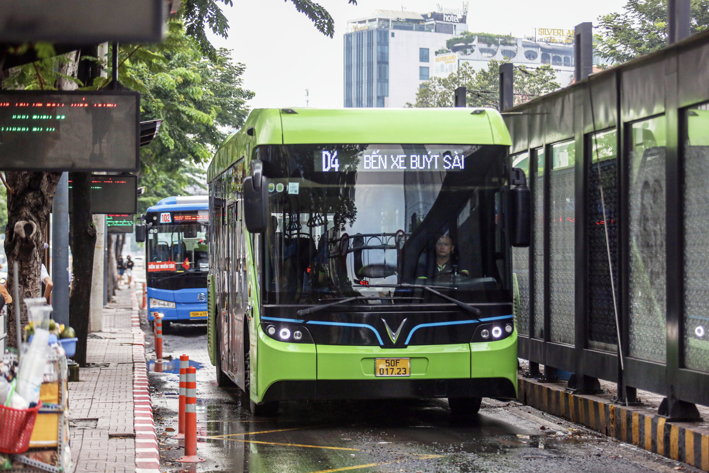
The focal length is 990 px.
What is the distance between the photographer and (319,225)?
364 inches

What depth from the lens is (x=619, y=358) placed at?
9352 millimetres

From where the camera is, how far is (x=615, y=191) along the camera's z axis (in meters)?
9.63

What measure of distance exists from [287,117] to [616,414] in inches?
163

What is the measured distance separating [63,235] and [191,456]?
6657mm

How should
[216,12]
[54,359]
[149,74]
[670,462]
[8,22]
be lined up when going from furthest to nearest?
[149,74]
[216,12]
[670,462]
[54,359]
[8,22]

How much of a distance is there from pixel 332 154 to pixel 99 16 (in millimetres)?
5200

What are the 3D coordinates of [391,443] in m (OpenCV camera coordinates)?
(0.32, 1.83, 8.77)

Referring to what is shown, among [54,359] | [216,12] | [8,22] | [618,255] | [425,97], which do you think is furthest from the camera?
[425,97]

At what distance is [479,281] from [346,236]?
53.0 inches

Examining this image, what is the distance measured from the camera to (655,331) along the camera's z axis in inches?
347

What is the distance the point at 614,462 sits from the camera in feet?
25.9

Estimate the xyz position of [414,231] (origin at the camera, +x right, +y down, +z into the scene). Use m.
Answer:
(0.56, -0.04, 9.30)

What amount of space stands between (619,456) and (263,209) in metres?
3.70

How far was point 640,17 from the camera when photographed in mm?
36938

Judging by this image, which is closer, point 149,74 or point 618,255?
point 618,255

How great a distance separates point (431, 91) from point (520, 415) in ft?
156

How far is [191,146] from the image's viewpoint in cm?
2648

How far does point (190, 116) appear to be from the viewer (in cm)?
2633

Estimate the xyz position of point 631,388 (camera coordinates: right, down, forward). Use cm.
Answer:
(261, 144, 936)

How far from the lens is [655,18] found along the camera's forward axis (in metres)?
36.9

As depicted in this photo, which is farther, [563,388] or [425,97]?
[425,97]
